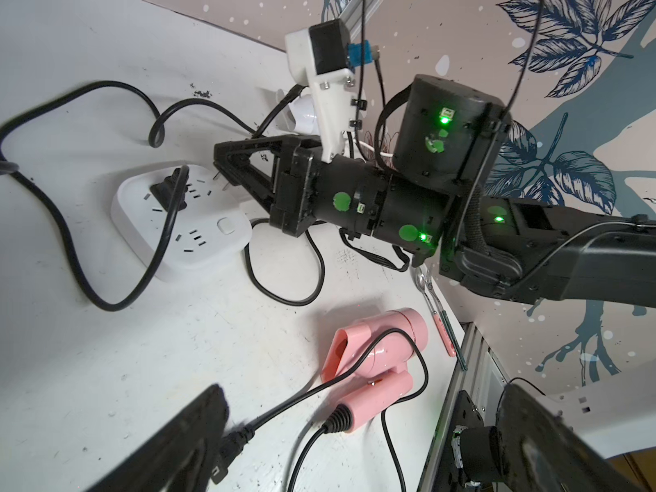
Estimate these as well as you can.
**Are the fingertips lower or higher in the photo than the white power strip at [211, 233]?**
Lower

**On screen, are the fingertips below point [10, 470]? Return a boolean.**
False

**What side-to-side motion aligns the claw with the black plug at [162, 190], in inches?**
6.8 in left

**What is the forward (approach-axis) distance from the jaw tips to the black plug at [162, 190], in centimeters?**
About 17.2 cm

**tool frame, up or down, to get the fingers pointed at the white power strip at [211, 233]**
Down

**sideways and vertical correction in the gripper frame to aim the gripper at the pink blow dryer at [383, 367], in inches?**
1.1 in right / 7.6 in down

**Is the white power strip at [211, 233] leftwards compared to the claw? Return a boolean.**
True

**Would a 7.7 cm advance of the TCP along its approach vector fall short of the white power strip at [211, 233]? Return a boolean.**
True

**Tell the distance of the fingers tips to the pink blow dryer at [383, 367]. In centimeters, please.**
About 26.2 cm

